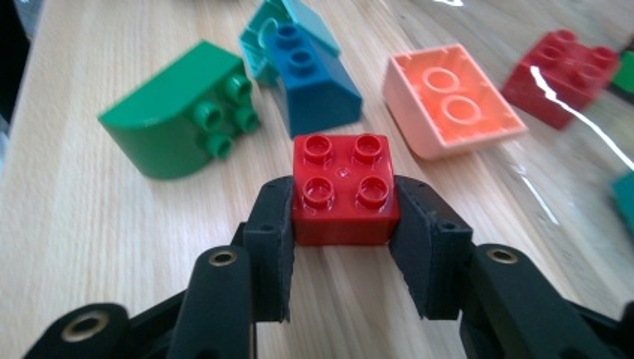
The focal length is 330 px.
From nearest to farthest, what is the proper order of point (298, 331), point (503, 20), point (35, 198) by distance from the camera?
point (298, 331), point (35, 198), point (503, 20)

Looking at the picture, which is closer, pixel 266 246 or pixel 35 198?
pixel 266 246

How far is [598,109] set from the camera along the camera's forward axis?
0.480 feet

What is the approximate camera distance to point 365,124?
14.1cm

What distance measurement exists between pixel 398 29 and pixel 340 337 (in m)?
0.157

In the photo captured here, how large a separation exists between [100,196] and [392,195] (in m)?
0.107

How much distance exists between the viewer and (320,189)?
0.296ft

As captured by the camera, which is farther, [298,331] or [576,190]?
[576,190]

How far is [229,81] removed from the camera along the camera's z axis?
0.374 ft

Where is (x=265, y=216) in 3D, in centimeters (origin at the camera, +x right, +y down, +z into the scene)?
(-1.2, 0.8, 7.5)

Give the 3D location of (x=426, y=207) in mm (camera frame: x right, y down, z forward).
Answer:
(26, 6, 76)

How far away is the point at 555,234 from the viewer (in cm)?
11.5

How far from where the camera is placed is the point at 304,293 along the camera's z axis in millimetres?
105

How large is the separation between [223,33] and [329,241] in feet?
0.431

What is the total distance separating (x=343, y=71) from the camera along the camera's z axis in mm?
137

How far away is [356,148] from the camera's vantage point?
0.301 ft

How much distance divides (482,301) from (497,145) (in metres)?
0.095
